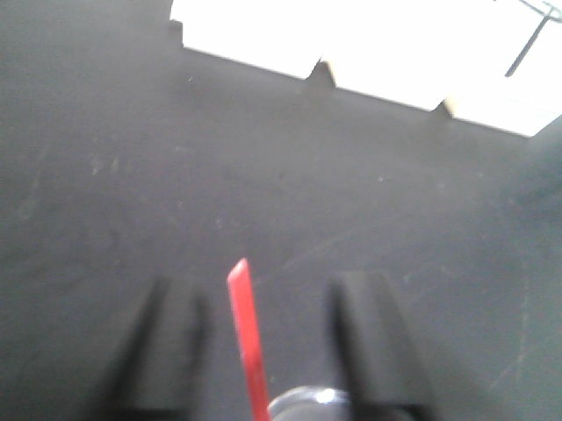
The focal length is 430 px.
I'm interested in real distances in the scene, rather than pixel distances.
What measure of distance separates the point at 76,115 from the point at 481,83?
39.0 centimetres

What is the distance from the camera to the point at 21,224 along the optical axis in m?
0.221

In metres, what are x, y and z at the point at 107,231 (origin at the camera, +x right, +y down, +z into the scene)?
(-0.089, 0.022, 0.236)

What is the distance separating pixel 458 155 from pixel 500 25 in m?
0.144

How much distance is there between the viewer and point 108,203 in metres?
0.249

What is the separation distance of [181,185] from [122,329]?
197mm

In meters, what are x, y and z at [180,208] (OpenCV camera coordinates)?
(-0.056, 0.010, 0.267)

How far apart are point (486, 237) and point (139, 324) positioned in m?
0.348

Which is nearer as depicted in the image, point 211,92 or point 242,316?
point 242,316

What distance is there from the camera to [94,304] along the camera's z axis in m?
0.206

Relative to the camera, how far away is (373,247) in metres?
0.308

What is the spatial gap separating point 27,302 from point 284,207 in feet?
0.537

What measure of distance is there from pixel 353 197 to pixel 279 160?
6.4 cm

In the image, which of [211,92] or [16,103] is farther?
[211,92]

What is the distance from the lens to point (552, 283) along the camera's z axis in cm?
35.7

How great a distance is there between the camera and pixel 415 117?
1.540ft

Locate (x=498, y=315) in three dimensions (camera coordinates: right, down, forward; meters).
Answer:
(0.161, 0.087, 0.309)

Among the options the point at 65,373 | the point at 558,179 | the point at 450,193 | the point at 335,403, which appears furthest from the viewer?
the point at 558,179

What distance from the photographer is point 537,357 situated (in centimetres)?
29.4

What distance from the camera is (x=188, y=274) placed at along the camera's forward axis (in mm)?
238

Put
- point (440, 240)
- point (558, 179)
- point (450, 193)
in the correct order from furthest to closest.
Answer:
point (558, 179)
point (450, 193)
point (440, 240)

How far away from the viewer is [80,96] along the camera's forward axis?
0.990ft

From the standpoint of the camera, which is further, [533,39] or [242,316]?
[533,39]
